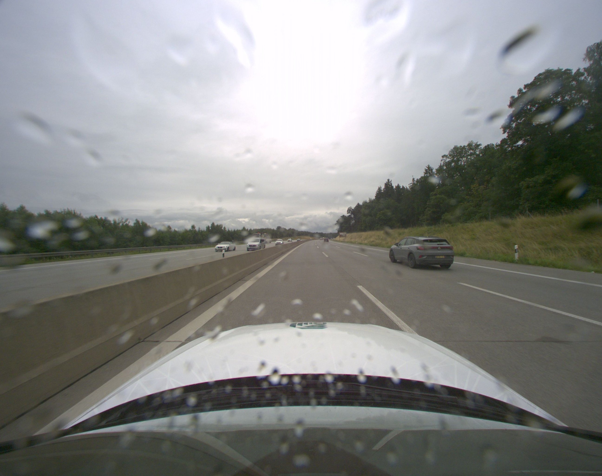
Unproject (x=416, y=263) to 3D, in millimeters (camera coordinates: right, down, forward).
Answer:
(5404, 1302, 10911)

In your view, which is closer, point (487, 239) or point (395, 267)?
point (395, 267)

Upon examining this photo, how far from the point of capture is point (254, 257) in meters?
11.5

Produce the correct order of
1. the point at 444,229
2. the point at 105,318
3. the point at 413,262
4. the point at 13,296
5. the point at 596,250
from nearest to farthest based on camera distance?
the point at 105,318
the point at 13,296
the point at 413,262
the point at 596,250
the point at 444,229

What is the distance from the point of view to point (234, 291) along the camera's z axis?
6.60 m

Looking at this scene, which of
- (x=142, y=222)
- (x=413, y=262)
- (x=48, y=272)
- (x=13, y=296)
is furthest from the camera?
(x=142, y=222)

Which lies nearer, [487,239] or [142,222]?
[487,239]

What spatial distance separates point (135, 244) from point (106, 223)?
29.1ft

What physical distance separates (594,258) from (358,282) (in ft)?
50.4

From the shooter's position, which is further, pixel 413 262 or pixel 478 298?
pixel 413 262

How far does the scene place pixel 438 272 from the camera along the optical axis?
9.65 metres

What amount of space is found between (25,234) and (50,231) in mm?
4469

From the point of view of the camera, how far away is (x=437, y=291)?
6.32 meters

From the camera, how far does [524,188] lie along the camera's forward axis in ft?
82.8

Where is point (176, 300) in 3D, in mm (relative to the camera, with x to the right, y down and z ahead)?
(-2573, 1258, 4500)

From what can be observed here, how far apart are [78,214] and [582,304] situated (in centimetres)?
7593

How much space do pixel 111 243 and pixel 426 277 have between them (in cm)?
7605

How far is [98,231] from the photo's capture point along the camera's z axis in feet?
192

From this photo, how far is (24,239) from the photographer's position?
42.5 m

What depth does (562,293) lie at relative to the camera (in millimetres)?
6034

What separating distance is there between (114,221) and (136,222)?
977cm

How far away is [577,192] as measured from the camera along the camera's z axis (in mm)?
25994

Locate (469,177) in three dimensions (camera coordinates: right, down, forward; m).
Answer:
(35.84, -12.64, 49.18)
